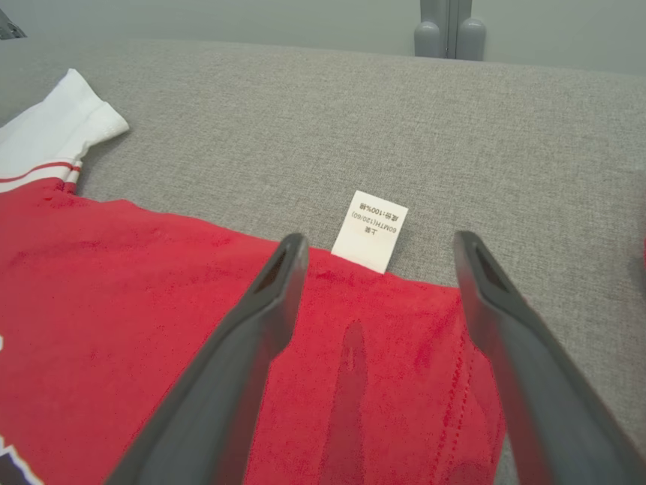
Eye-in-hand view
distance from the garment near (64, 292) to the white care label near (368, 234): 149 mm.
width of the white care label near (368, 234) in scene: 24 mm.
